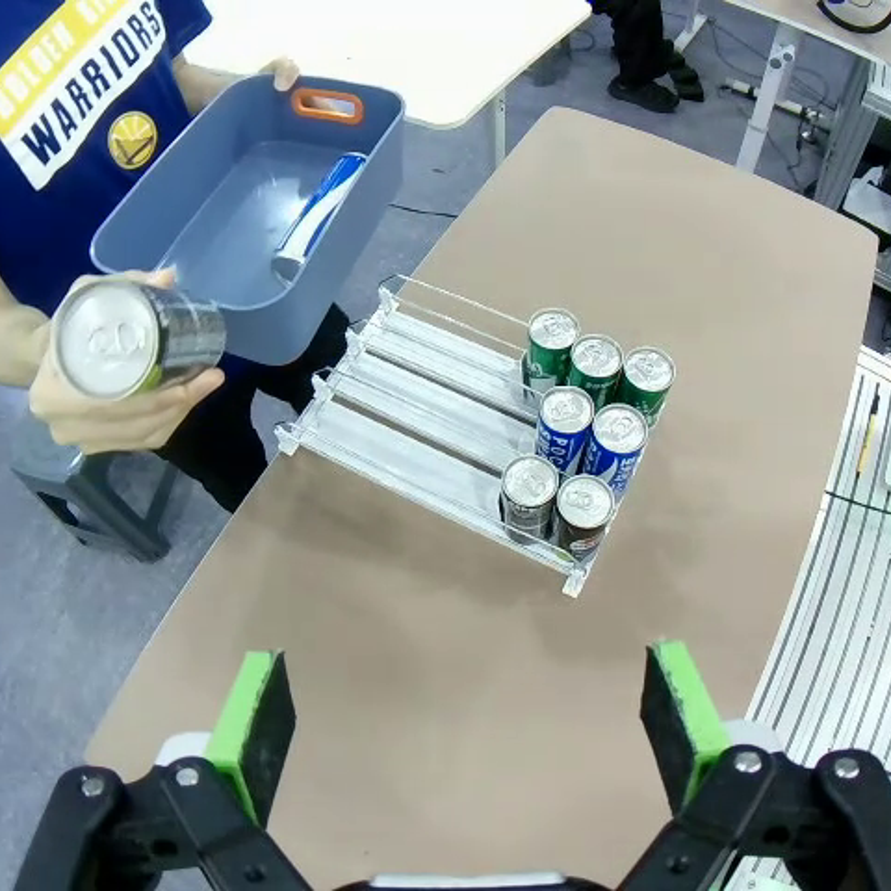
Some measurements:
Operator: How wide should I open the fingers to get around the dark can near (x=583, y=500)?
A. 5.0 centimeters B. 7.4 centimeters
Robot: A
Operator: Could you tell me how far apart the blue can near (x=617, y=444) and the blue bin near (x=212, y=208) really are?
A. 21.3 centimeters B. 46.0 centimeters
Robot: B
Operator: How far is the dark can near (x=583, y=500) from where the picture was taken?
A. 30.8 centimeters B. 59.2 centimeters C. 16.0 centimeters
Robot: B
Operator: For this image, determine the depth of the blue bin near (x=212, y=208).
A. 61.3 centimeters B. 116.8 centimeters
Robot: A
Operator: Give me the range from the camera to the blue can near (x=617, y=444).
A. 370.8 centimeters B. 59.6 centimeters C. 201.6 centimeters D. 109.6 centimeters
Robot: B
